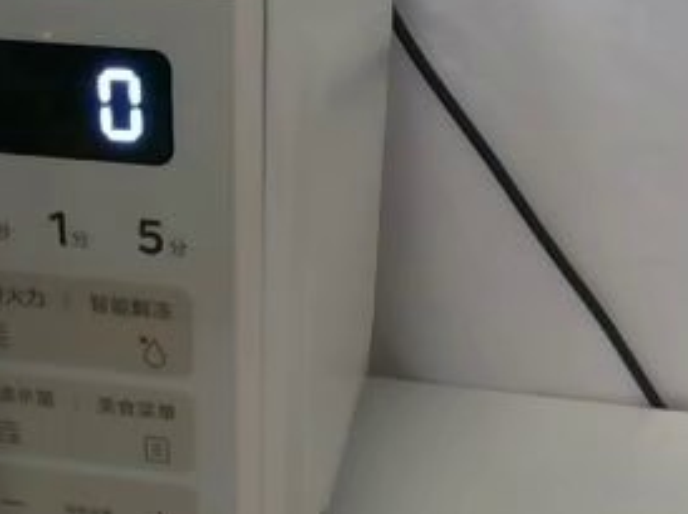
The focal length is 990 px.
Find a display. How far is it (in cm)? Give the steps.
Pixel: (13, 99)
Endpoints: (44, 154), (53, 44)
Size in the image = √((53 − 44)² + (154 − 44)²) = 110 px
True size ≈ 2.3 cm
Depth = focal length × true size / size in the image = 990 × 2.3 / 110 = 20.7 cm
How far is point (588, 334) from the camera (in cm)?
54.1
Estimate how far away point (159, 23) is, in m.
0.194
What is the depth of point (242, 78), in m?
0.199
